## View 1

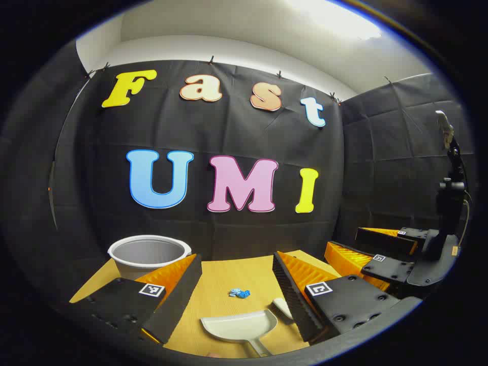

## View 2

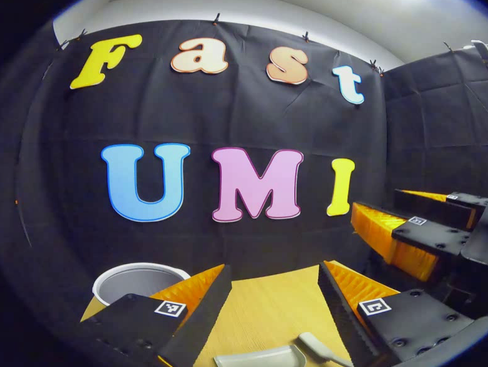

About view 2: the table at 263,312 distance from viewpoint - 459 millimeters
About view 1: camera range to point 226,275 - 566 millimeters
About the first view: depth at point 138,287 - 59 millimeters
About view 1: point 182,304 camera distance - 73 millimeters
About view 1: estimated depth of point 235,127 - 753 millimeters
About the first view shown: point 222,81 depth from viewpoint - 727 millimeters
